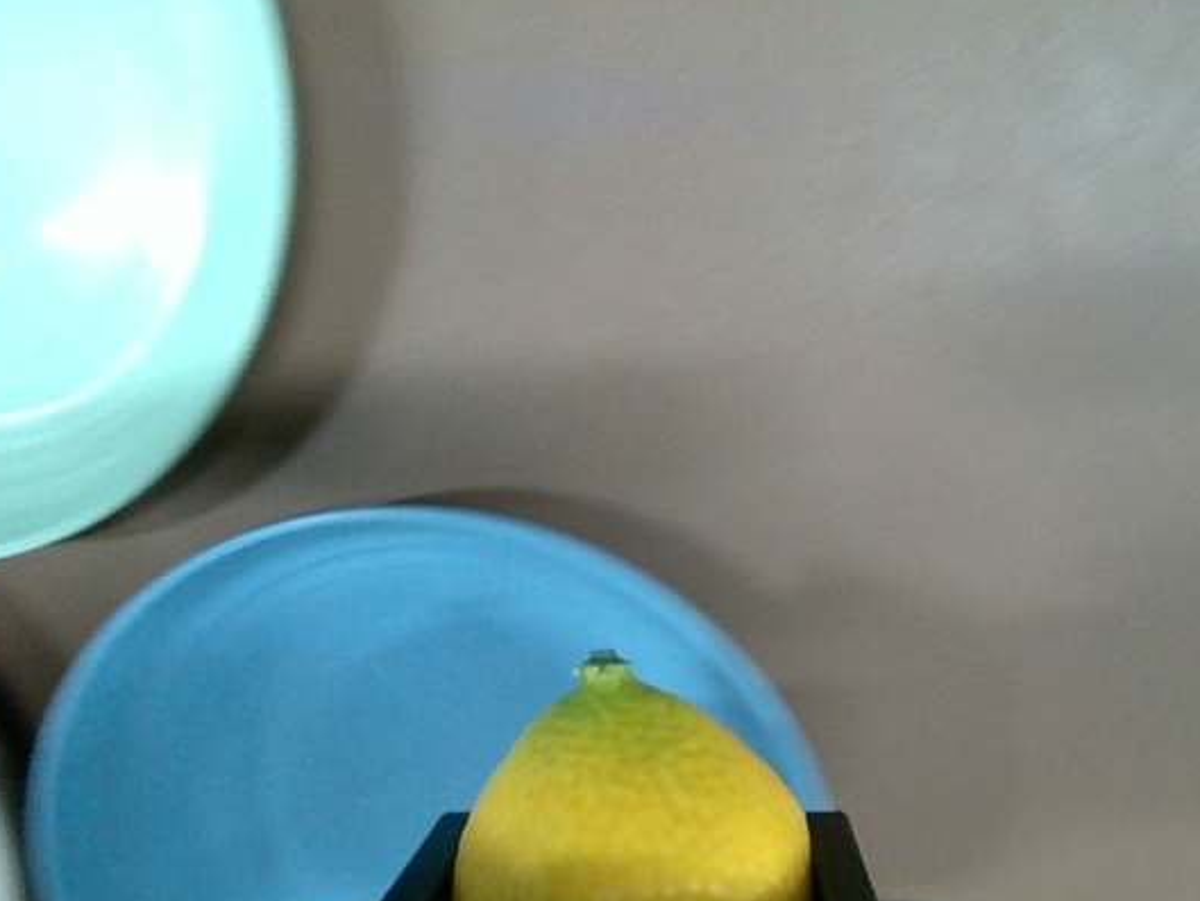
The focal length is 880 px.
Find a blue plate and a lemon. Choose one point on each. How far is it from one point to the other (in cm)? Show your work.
Blue plate: at (246, 729), depth ≈ 23.4 cm
Lemon: at (631, 865), depth ≈ 12.0 cm
Gap across the image ≈ 11.3 cm
Depth gap = 23.4 - 12.0 = 11.4 cm
Total distance = sqrt(gap across the image^2 + depth gap^2) = sqrt(11.3^2 + 11.4^2) = 16.1 cm
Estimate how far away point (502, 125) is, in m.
0.198
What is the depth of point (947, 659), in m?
0.227
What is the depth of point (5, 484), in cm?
22.0
